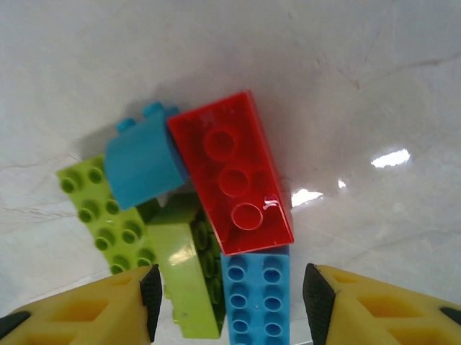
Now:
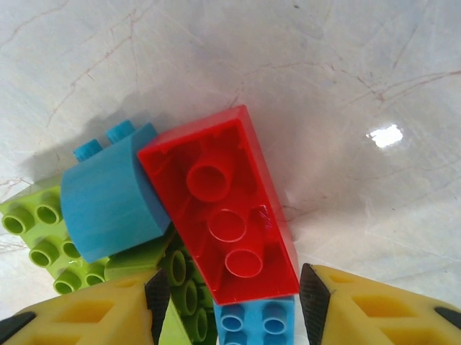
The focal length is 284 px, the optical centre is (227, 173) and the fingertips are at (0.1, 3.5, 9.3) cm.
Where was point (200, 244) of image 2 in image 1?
[212, 199]
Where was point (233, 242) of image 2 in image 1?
[239, 197]
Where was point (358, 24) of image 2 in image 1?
[336, 28]
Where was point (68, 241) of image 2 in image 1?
[110, 199]
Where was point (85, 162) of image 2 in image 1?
[124, 133]
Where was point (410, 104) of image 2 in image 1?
[380, 90]
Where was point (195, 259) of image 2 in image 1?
[207, 212]
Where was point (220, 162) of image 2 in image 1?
[230, 128]
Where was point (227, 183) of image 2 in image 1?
[235, 145]
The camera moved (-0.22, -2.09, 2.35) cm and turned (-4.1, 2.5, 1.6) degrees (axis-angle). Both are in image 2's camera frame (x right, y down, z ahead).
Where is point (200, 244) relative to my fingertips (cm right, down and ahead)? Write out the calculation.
Same point in image 1: (212, 199)
Lens distortion: small
Without the rotation = (212, 199) rotated by (4.1, -2.5, -1.6) degrees = (200, 179)
Shift in y = 179 - 244 = -65 px
Pixels from centre = 179 - 173 = 6 px
Depth = (focal length · move down - pixels from centre · move ahead) / shift = (284 · (-2.09) - 6 · 2.35) / (-65) = (-593.56 - 14.1) / (-65) = -607.66 / (-65) = 9.3 cm
Right of the camera = (x - centre x) · depth / focal length = (200 - 227) · 9.3 / 284 = -0.9 cm
Down from the camera = (y - centre y) · depth / focal length = (244 - 173) · 9.3 / 284 = 2.3 cm
From the fingertips = (right, down, depth) - fingertips = (-0.9, 2.3, 9.3) - (0.1, 3.5, 9.3) = (-1.0, -1.2, 0.0) cm
Would closing now pinch that exact spot? maybe
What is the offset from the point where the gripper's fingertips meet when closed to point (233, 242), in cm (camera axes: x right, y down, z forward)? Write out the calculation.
Same point in image 1: (239, 197)
Lens distortion: small
Without the rotation = (239, 197) rotated by (4.1, -2.5, -1.6) degrees = (227, 176)
Shift in y = 176 - 242 = -66 px
Pixels from centre = 176 - 173 = 3 px
Depth = (focal length · move down - pixels from centre · move ahead) / shift = (284 · (-2.09) - 3 · 2.35) / (-66) = (-593.56 - 7.05) / (-66) = -600.61 / (-66) = 9.1 cm
Right of the camera = (x - centre x) · depth / focal length = (233 - 227) · 9.1 / 284 = 0.2 cm
Down from the camera = (y - centre y) · depth / focal length = (242 - 173) · 9.1 / 284 = 2.2 cm
From the fingertips = (right, down, depth) - fingertips = (0.2, 2.2, 9.1) - (0.1, 3.5, 9.3) = (0.1, -1.3, -0.2) cm
Would closing now pinch that exact spot? maybe
